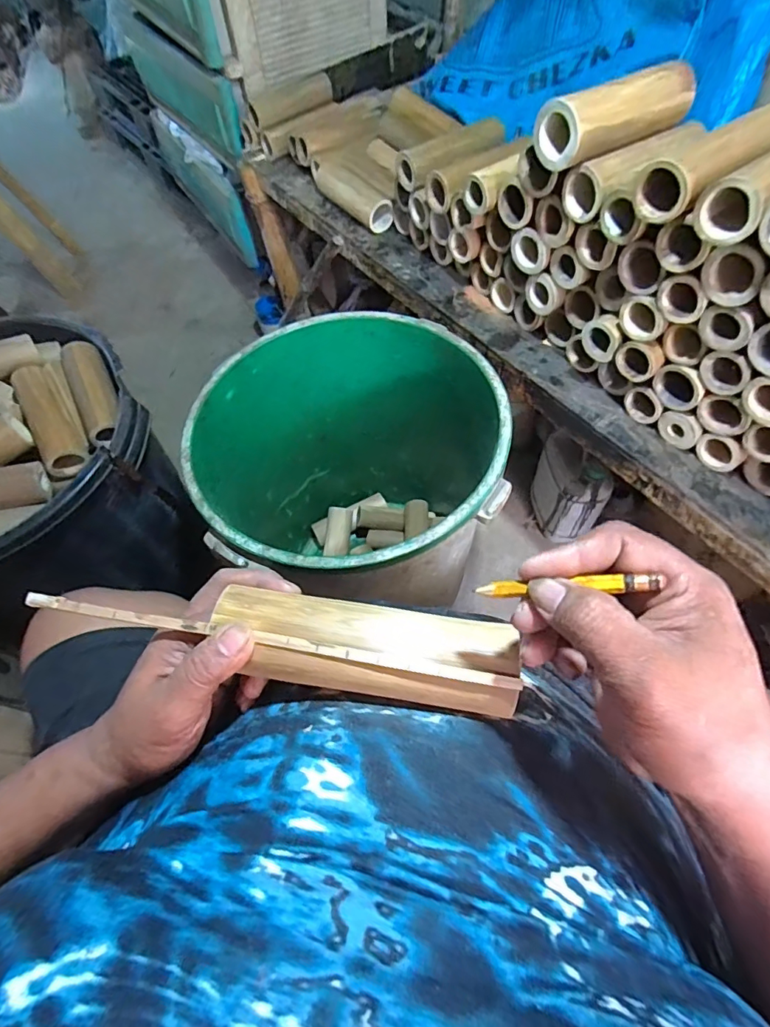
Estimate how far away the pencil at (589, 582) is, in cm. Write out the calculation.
Edge pixels: (478, 588), (663, 583)
Actual span parallel to the image plane ≈ 8.4 cm
Span in the image = √((663 − 478)² + (588 − 583)²) = 185 px
Focal length ≈ 490 px
Distance = focal length × actual span ÷ span in the image = 490 × 8.4 ÷ 185 = 22.2 cm
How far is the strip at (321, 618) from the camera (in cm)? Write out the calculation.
Edge pixels: (28, 593), (503, 662)
Actual span parallel to the image plane ≈ 27.1 cm
Span in the image = √((503 − 28)² + (662 − 593)²) = 480 px
Distance = focal length × actual span ÷ span in the image = 490 × 27.1 ÷ 480 = 27.7 cm
